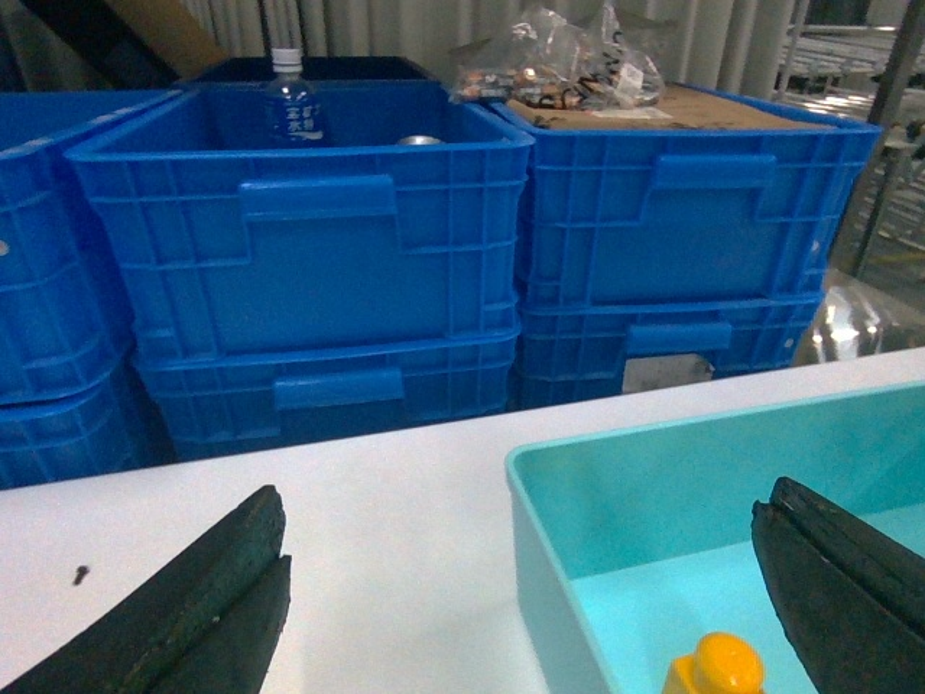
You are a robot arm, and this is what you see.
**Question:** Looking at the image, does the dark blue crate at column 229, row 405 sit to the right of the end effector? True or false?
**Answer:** false

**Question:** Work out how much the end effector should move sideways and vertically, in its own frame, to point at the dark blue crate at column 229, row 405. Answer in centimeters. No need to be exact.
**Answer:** Move the gripper 21 centimeters left and 21 centimeters down.

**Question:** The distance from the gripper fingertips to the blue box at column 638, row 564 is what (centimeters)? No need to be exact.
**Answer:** My estimate: 28 centimeters.

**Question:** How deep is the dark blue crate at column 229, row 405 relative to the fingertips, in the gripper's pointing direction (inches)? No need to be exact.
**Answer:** Something like 13 inches.

